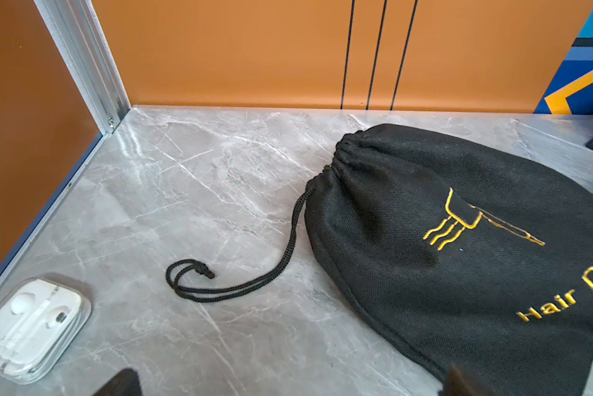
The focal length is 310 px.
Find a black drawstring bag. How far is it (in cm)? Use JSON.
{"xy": [471, 251], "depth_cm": 18.4}
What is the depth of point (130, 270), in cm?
26.5
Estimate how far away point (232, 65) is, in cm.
42.9
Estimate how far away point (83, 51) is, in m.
0.395
